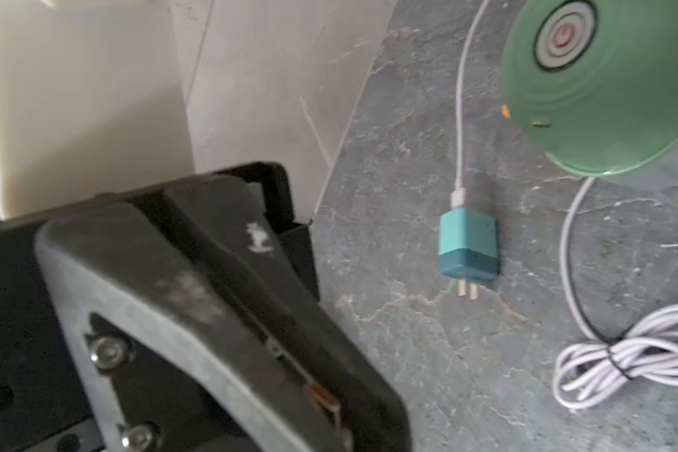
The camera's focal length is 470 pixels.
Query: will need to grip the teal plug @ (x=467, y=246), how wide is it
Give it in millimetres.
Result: ~45 millimetres
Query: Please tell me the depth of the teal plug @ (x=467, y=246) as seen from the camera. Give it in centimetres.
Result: ~34.8 centimetres
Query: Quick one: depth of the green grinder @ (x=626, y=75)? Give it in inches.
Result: ~7.3 inches
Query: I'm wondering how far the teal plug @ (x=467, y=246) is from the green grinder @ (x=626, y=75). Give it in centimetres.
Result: ~17.1 centimetres
